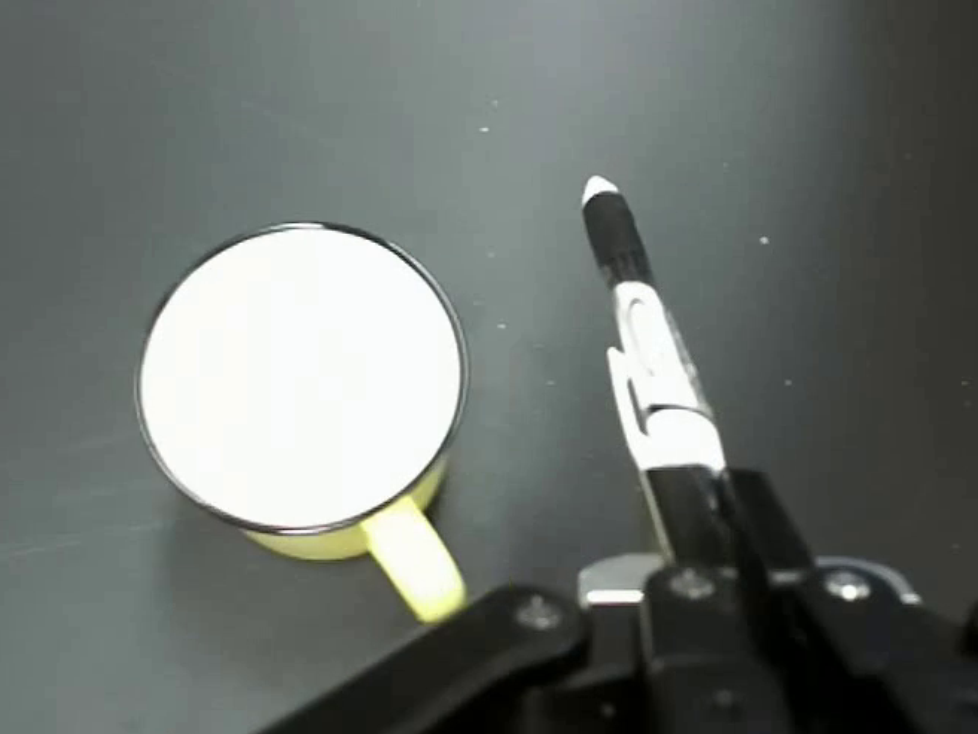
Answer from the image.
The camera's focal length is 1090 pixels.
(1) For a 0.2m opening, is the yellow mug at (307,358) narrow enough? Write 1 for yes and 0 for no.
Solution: 1
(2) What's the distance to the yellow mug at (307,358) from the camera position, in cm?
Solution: 31.8cm
